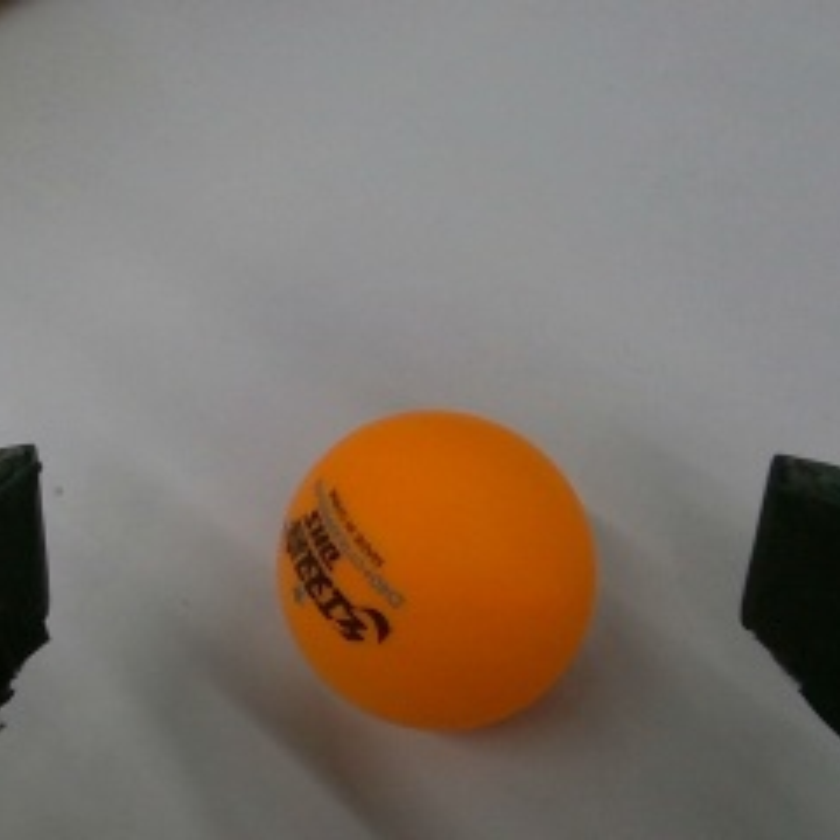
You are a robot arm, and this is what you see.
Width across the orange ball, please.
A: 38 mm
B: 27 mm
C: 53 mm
A
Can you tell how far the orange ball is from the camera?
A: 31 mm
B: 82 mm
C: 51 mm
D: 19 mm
B
